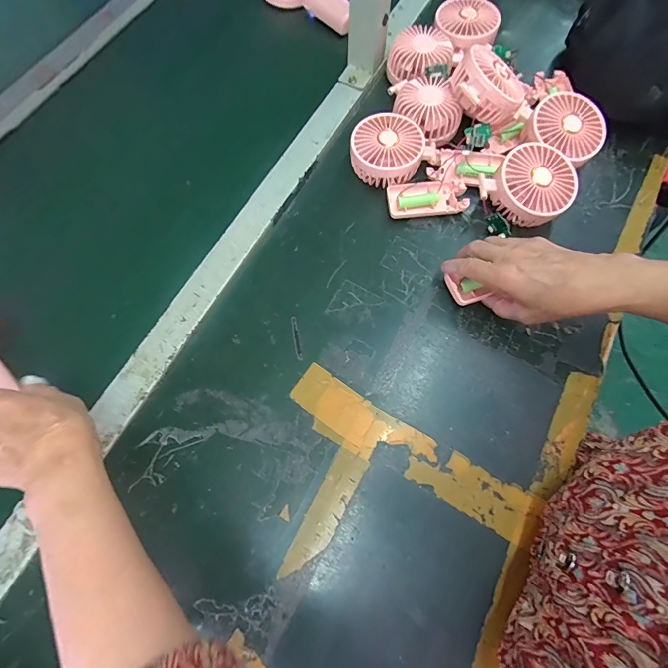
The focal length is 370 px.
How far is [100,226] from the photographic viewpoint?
55.7cm

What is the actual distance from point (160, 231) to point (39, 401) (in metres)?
0.353

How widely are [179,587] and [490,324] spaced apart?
1.319 ft

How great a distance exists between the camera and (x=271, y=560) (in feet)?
1.110

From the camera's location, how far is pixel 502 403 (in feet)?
1.256

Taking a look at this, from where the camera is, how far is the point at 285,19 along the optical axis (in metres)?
0.609

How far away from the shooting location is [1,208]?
52.5 cm

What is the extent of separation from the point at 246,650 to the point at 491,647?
0.206 metres

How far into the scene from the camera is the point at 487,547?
0.336m

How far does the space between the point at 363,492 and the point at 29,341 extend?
1.638 ft

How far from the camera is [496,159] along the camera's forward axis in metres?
0.477

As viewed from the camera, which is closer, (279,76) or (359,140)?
(359,140)

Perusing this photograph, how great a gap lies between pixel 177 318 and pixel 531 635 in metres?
0.412

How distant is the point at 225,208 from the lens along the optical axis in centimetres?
57.7

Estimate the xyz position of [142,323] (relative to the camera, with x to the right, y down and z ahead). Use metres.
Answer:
(-0.299, -0.017, 0.581)

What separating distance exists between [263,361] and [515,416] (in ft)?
0.878

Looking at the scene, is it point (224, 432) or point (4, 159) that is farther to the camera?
point (4, 159)

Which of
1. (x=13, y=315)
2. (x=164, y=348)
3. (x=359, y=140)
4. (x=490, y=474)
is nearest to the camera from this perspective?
(x=490, y=474)

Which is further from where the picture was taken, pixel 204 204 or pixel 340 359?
pixel 204 204

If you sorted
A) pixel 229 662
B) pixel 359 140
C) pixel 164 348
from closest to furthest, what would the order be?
pixel 229 662 < pixel 164 348 < pixel 359 140

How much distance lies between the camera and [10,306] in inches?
20.17

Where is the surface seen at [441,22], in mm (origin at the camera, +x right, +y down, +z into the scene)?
(155, -449, 536)

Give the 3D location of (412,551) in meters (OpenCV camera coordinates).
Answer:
(0.072, 0.199, 0.340)
